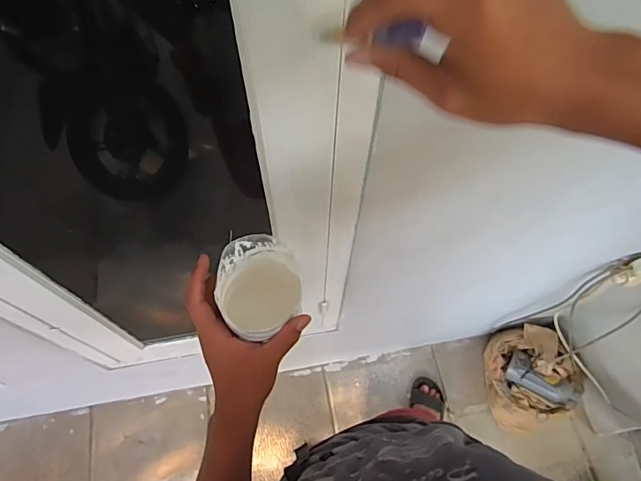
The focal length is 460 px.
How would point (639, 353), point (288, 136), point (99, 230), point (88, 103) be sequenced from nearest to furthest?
point (288, 136), point (639, 353), point (88, 103), point (99, 230)

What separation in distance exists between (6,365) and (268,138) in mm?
1526

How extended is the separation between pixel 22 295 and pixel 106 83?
3.695 ft

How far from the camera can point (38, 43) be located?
1.510 meters

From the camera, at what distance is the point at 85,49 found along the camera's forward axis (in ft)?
5.371

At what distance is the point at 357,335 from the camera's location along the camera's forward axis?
1699mm

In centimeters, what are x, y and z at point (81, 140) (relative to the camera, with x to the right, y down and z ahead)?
(-90.7, -38.0, 172.9)

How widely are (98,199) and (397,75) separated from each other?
1884 millimetres

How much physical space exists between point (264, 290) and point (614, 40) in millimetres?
357

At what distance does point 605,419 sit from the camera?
1.520 meters

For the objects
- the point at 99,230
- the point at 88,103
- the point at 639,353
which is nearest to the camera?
the point at 639,353

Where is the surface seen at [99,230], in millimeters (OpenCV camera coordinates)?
(-953, -45, 1968)

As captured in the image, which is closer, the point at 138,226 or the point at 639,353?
the point at 639,353

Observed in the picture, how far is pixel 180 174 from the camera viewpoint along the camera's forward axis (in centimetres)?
208.8

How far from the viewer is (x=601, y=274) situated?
1233mm

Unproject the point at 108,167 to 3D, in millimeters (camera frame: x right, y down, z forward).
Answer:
(-866, -300, 1868)

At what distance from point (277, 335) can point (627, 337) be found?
132.9 centimetres

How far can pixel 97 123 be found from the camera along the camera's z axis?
5.817ft

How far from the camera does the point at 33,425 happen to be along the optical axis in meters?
1.585

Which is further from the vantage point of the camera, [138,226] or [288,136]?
[138,226]

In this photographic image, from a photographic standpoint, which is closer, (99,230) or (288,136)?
(288,136)

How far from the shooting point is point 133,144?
1.914 meters

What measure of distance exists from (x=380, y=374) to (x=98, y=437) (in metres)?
1.014
